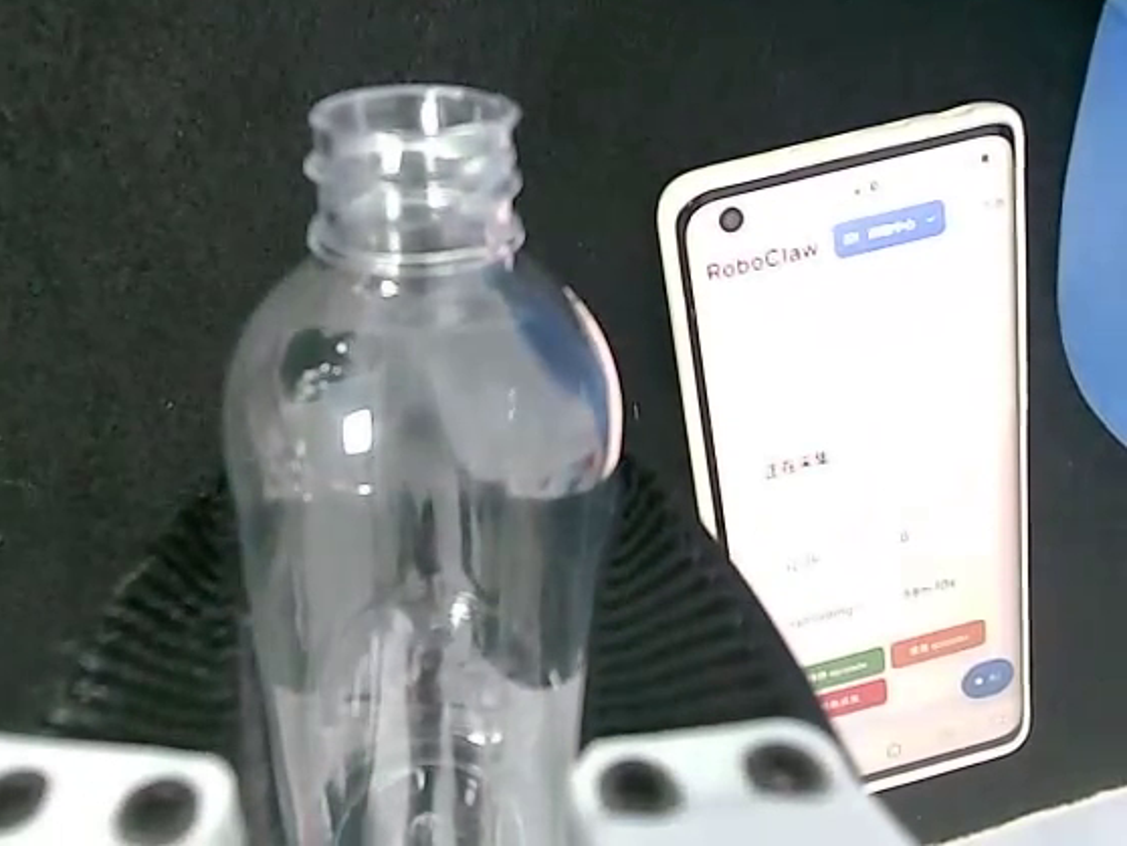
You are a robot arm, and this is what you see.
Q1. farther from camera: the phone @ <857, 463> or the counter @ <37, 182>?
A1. The phone.

